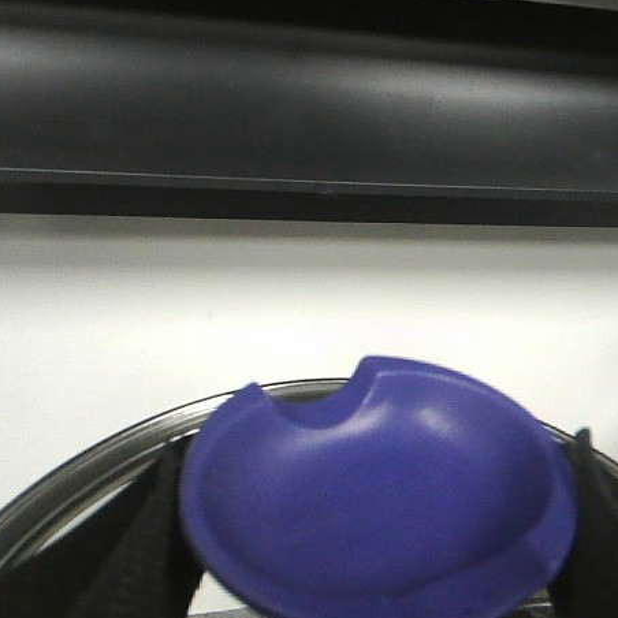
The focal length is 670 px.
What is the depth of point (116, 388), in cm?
42.3
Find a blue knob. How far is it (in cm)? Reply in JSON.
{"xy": [391, 512], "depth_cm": 10.7}
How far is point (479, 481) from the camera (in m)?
0.11
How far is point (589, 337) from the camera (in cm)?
49.0
